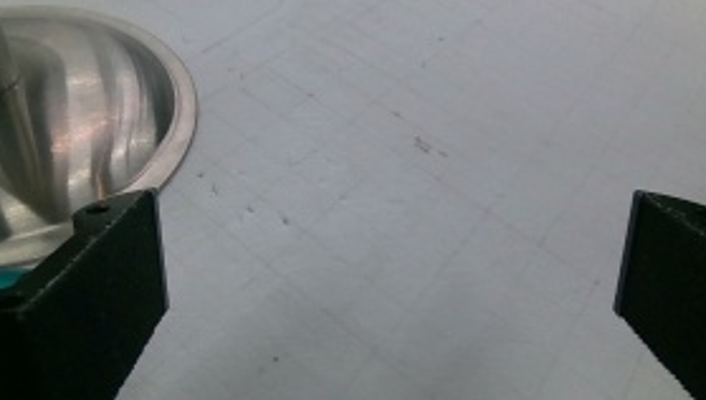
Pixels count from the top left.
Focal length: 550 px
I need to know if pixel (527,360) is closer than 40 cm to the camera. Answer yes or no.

Yes.

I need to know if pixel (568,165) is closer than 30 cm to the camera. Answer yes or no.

Yes.

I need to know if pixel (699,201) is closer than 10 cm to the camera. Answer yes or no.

No.

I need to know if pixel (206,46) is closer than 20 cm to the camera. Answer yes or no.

No.

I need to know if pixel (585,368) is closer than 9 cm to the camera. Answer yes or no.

No.

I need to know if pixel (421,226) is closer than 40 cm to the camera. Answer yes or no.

Yes.

